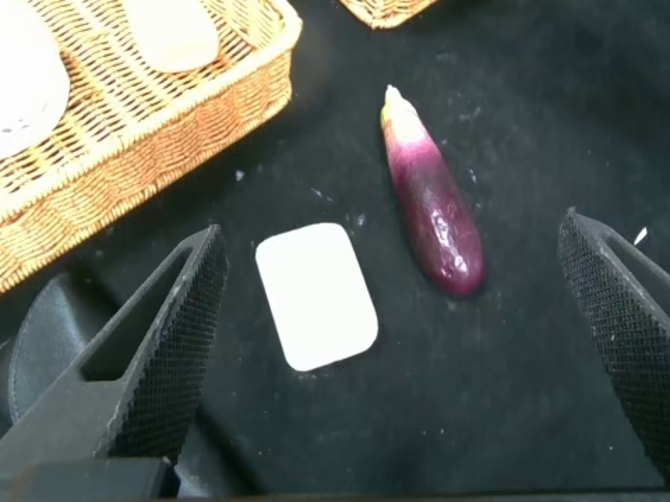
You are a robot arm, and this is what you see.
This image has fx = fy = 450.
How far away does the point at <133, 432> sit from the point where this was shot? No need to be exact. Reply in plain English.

That's 7cm.

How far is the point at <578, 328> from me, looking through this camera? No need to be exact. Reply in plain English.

32cm from the camera.

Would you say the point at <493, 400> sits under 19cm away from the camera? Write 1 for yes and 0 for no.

0

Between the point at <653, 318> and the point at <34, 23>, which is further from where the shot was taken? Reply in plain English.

My answer is the point at <34, 23>.

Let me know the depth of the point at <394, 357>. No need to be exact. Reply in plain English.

The point at <394, 357> sits about 29cm away.

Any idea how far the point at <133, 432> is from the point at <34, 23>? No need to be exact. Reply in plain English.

30cm or so.

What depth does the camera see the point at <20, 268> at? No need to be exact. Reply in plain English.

Estimated at 26cm.

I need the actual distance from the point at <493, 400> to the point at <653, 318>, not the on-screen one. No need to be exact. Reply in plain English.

About 23cm, straight-line.

